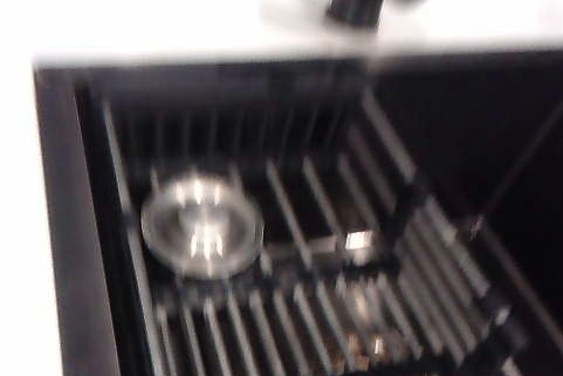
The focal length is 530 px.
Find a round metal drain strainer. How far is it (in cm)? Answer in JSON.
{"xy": [203, 224], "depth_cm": 36.6}
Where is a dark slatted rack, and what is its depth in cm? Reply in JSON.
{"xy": [320, 321], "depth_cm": 35.9}
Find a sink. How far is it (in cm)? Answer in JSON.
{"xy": [541, 144], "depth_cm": 53.0}
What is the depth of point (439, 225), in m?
0.336
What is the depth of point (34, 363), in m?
0.235
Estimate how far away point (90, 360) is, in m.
0.237
